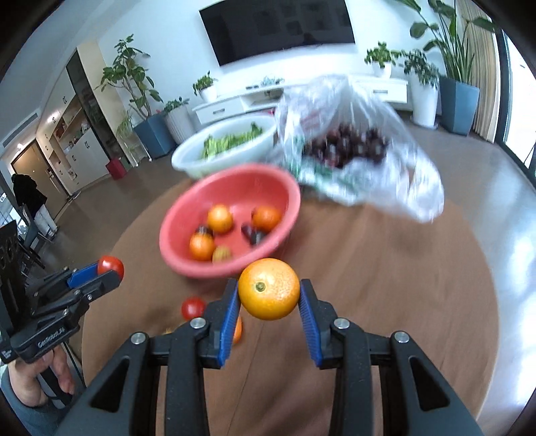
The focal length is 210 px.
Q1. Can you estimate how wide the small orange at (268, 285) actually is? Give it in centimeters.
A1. around 3.4 cm

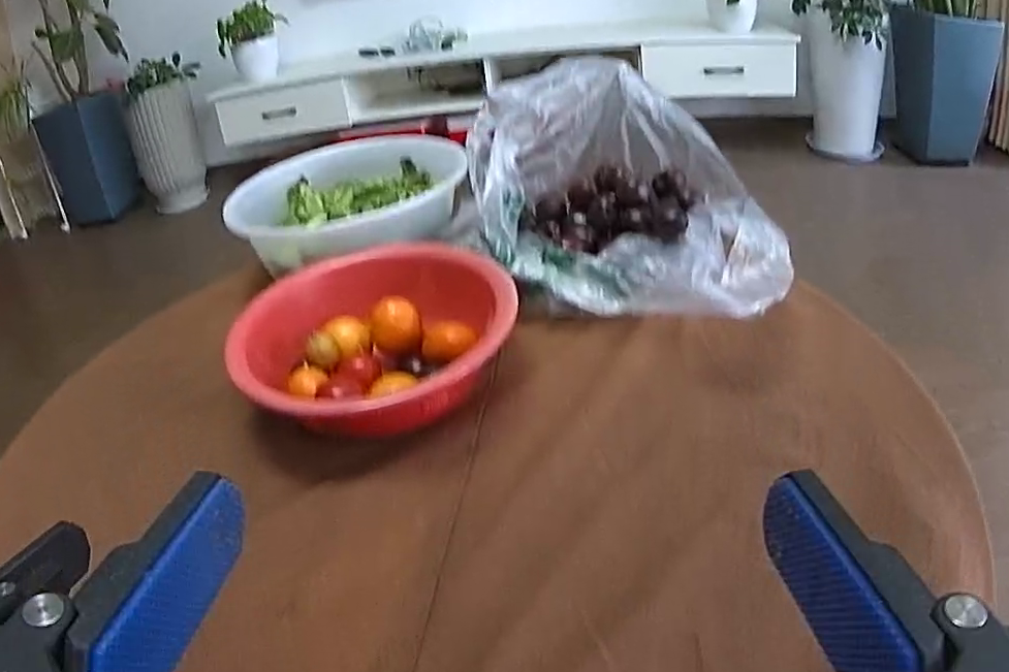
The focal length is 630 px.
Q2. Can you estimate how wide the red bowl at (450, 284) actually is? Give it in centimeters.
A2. around 18.3 cm

